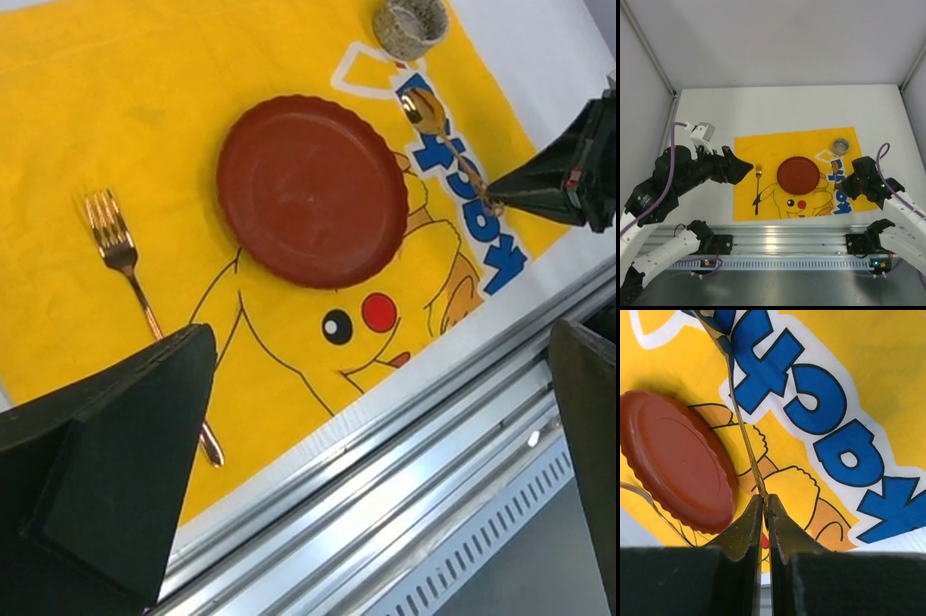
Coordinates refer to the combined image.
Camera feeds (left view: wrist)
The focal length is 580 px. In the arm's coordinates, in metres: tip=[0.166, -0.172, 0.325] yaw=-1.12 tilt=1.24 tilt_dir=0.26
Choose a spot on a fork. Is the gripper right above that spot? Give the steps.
Fork: at (130, 275)
Going straight down, the gripper lands at: (172, 409)
Error right in the picture ~ -0.039 m
Error up in the picture ~ 0.093 m
Picture right, in the arm's axes = (cos(yaw), sin(yaw)) = (cos(-1.12), sin(-1.12)) = (0.436, -0.900)
Picture up, in the arm's axes = (-sin(yaw), cos(yaw)) = (0.900, 0.436)
Move = error right * picture right + error up * picture up = -0.039 * (0.436, -0.900) + 0.093 * (0.900, 0.436) = (0.067, 0.076) m
Target = tip + move = (0.166, -0.172) + (0.067, 0.076) = (0.233, -0.096) m
Length of the move = sqrt(0.067**2 + 0.076**2) = 0.101 m
Lined up (within 0.02 m)? 0.101 >= 0.02, so no
